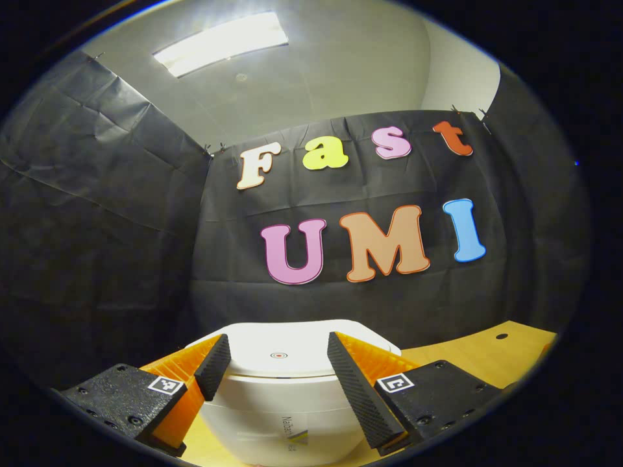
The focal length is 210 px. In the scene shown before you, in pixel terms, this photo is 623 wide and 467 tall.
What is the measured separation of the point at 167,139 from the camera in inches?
28.82

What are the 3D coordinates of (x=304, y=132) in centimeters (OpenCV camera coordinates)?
(-1.7, -63.3, 101.3)

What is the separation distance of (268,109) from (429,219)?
181.3 cm

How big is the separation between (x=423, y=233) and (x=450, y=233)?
12.6 centimetres

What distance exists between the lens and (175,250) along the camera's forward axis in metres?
0.83

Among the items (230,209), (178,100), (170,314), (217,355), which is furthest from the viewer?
(178,100)

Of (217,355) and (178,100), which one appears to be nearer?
(217,355)

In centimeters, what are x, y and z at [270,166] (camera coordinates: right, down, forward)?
(-20.7, -40.3, 101.0)

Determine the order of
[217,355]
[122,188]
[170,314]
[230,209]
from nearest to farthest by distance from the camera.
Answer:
[217,355]
[122,188]
[170,314]
[230,209]

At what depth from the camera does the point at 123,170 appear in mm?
497

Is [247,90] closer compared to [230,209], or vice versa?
[230,209]

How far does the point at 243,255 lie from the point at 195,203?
45.6 centimetres

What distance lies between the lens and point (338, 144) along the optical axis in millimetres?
938

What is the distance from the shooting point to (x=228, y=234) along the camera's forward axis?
98.4 centimetres

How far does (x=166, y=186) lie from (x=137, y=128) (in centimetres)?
36.6

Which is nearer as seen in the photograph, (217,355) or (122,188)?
(217,355)

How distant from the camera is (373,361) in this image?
98mm

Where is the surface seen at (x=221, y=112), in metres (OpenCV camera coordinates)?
(-0.845, -1.409, 1.590)

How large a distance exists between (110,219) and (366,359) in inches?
32.42

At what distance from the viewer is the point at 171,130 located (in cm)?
74.4

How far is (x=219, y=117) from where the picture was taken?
5.376 ft

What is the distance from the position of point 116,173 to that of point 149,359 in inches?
35.24

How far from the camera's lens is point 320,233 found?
0.85 meters
